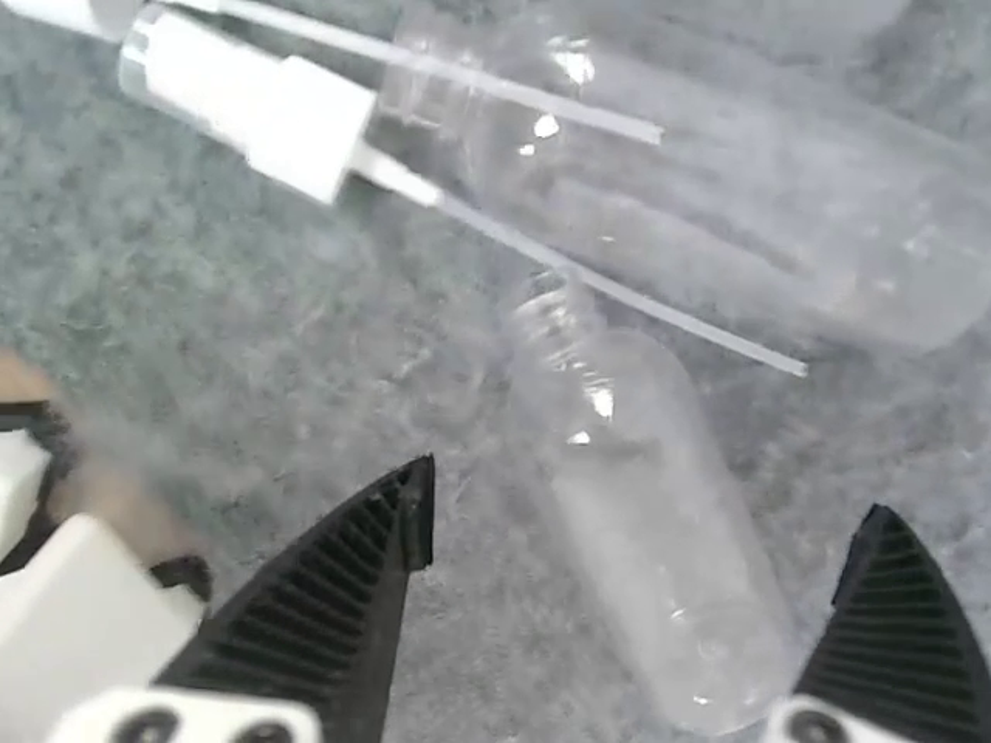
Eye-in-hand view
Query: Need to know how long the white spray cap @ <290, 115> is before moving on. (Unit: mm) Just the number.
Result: 50
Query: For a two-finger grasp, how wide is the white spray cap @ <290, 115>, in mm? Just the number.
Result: 19
